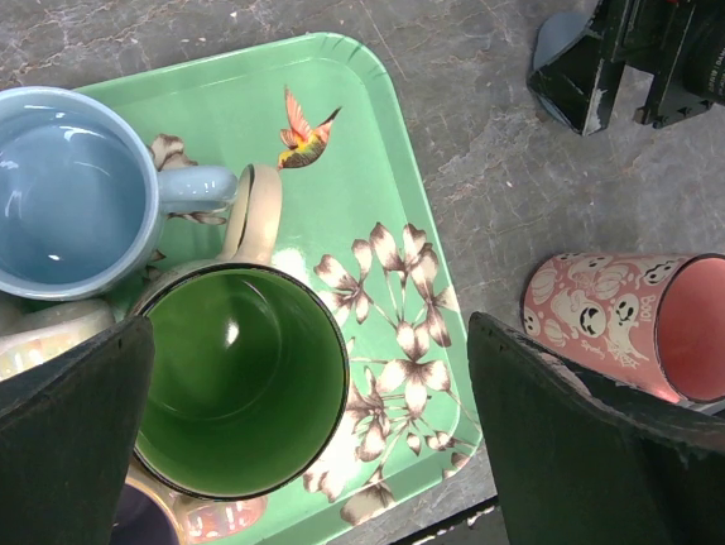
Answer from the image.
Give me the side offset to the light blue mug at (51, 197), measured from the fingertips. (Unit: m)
0.145 m to the left, roughly.

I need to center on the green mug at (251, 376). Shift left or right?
Left, that's it.

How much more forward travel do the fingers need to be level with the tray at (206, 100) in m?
Estimated 0.207 m.

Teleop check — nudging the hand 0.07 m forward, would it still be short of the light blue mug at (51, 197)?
yes

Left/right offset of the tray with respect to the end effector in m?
Something like 0.063 m to the left.

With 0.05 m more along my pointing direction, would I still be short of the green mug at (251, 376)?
yes

